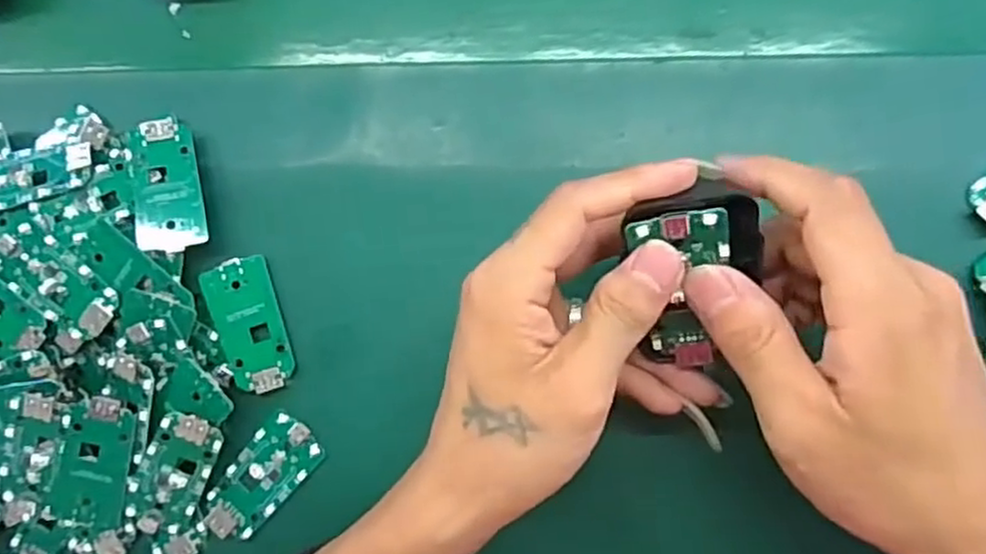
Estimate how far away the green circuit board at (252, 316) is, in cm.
33.4
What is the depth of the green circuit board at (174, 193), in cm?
33.9
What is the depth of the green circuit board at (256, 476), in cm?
33.1
